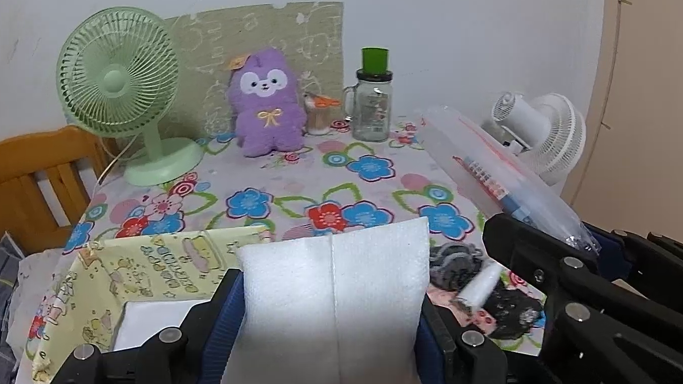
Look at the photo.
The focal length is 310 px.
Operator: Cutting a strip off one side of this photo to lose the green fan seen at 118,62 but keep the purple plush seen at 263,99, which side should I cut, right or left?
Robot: left
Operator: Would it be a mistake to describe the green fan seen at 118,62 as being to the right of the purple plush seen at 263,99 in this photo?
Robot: yes
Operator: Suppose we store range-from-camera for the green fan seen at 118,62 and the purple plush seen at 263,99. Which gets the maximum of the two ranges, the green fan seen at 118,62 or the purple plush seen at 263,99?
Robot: the purple plush
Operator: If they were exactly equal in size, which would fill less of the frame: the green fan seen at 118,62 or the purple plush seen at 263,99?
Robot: the purple plush
